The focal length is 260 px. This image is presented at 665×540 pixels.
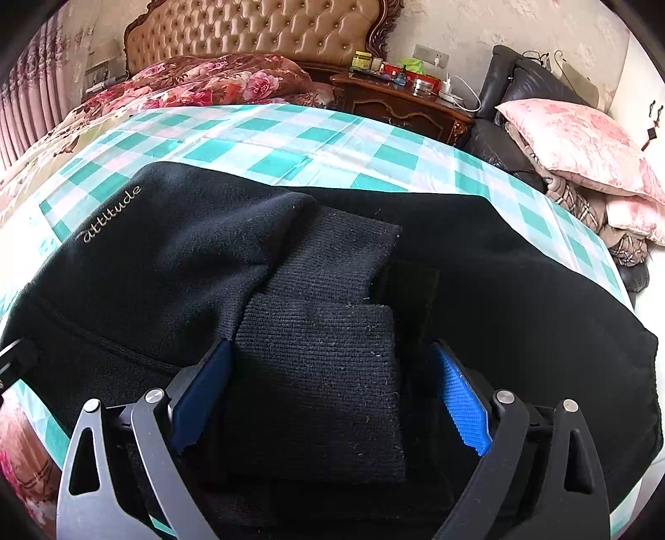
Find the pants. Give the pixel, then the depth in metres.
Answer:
[166,249], 0.126 metres

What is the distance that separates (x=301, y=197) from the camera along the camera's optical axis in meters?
0.14

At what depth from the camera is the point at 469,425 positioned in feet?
0.22

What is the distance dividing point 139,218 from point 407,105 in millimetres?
981

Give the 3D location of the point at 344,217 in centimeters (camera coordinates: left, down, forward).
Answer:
(-0.6, -3.2, 13.9)

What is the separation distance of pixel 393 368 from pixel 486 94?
3.994 ft

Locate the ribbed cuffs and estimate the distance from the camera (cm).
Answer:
[324, 374], 9.4 cm

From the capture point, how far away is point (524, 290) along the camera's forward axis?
0.17 metres

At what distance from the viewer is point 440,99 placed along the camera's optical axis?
0.83 meters

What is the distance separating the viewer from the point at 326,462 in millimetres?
76

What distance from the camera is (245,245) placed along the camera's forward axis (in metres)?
0.13

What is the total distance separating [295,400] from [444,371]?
6.0 cm

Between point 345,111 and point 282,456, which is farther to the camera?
point 345,111

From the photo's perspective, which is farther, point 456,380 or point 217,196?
point 217,196

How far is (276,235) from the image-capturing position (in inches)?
5.10

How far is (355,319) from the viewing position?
0.10 m

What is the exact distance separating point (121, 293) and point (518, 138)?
0.95m

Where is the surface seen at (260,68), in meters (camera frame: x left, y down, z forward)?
(0.310, -0.874, 0.779)

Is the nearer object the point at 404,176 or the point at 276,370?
the point at 276,370
